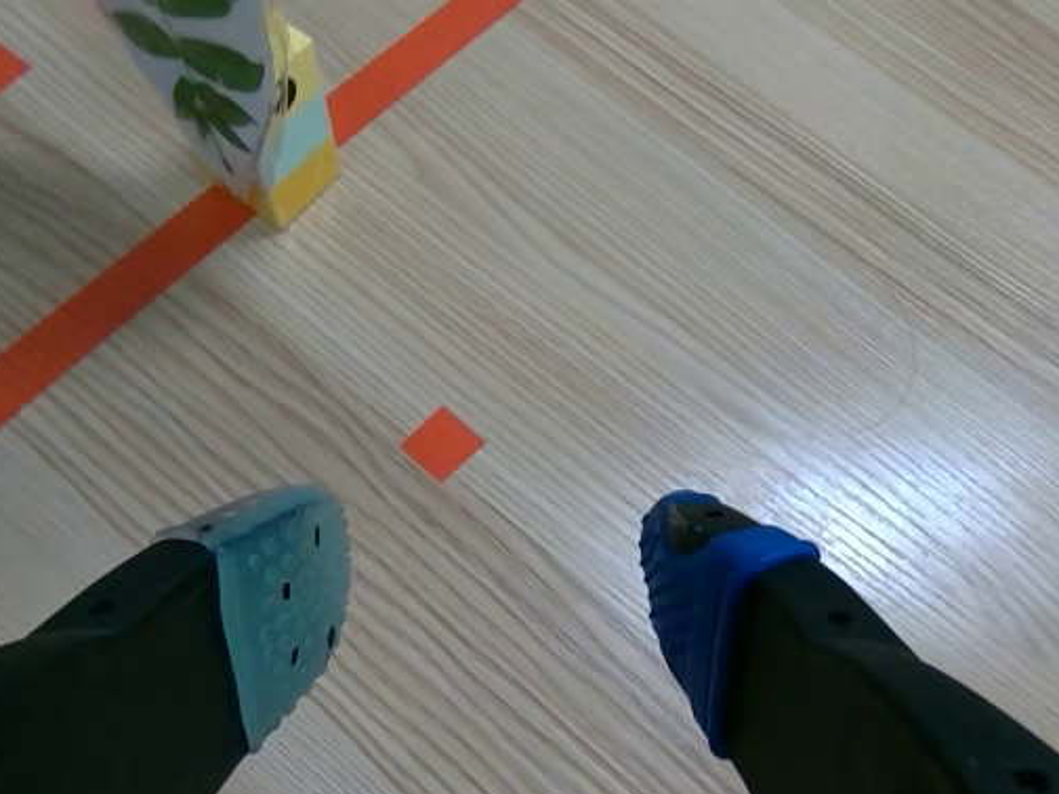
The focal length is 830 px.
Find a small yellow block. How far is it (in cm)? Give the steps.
Location: (291, 198)
Edge pixels: (262, 216), (333, 145)
Apparent size = √((333 - 262)² + (216 - 145)²) = 100 px
True size ≈ 3.5 cm
Distance = focal length × true size / apparent size = 830 × 3.5 / 100 = 29.1 cm
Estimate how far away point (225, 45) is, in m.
0.200
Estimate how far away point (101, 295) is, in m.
0.271
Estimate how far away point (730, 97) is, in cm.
32.8
